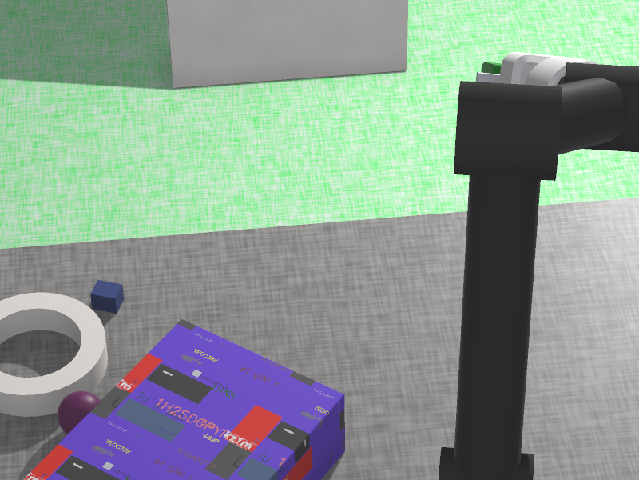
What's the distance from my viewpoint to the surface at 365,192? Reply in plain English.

2.87 m from the camera.

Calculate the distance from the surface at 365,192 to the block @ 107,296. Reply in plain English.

They're about 1.21 m apart.

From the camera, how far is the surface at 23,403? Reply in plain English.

Estimated at 1.61 m.

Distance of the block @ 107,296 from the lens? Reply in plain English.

1.69 m from the camera.

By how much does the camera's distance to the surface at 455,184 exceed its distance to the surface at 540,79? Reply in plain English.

1.45 m more distance.

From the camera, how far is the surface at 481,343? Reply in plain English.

Close to 1.26 m.

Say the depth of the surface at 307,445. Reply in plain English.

1.52 m or so.

